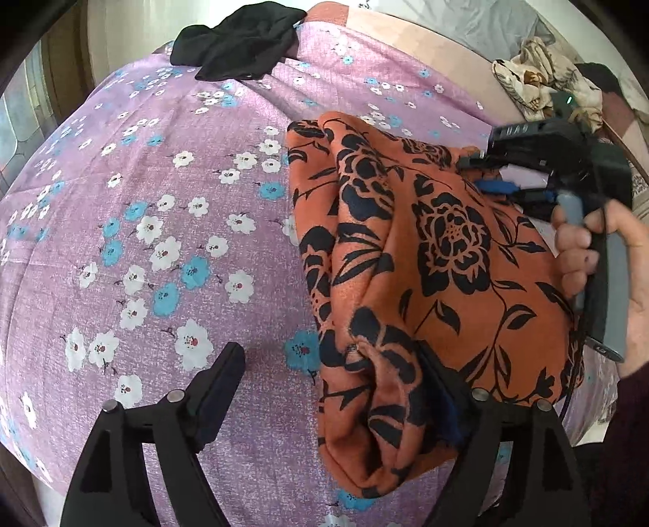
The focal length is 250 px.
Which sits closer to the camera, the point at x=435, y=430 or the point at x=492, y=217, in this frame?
The point at x=435, y=430.
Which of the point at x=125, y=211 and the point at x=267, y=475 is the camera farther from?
The point at x=125, y=211.
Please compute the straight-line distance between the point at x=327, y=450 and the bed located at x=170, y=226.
Approximately 17.3 cm.
